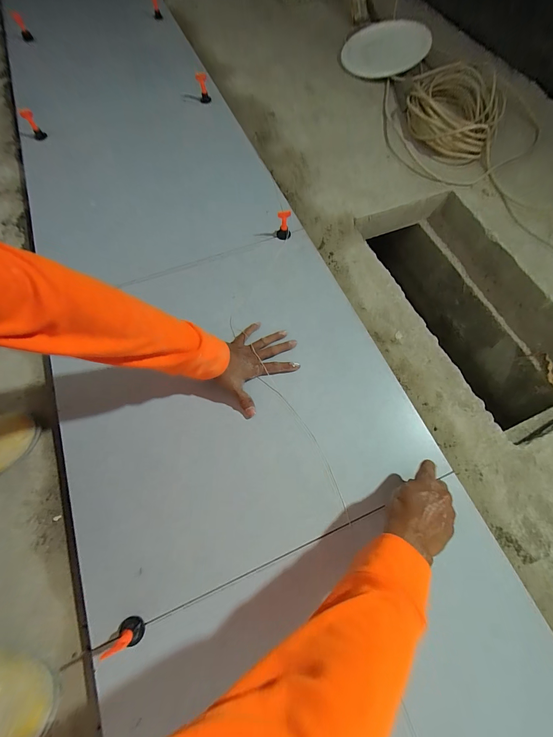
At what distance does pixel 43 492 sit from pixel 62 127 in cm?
135.5

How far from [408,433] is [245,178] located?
2.569 ft

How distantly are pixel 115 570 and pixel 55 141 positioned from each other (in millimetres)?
1535

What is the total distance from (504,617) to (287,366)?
49.5cm

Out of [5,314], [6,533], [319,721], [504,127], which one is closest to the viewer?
[319,721]

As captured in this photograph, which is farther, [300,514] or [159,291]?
[159,291]

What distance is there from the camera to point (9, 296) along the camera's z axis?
26.8cm

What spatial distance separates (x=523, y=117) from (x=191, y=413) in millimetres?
1329

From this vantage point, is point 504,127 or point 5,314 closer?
point 5,314

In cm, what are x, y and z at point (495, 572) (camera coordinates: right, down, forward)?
(33.0, 30.8, 44.9)

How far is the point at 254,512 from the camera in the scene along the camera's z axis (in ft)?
1.575

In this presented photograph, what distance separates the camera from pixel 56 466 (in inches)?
20.63

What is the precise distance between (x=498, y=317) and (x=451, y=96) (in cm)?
85.1

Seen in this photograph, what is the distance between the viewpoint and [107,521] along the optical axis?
469 millimetres

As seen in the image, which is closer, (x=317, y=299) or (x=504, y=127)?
(x=317, y=299)

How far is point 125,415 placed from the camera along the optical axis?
532 mm

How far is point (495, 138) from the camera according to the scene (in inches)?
34.59

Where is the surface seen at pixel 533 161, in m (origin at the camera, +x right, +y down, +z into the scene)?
(0.768, -0.619, 0.889)

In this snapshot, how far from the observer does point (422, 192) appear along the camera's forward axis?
0.818m

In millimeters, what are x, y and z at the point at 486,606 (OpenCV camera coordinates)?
(312, 354, 442)

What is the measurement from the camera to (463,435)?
0.556 m

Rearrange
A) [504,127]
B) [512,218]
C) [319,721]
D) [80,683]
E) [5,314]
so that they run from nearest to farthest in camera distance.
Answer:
[319,721], [5,314], [80,683], [512,218], [504,127]

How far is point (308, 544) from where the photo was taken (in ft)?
1.496
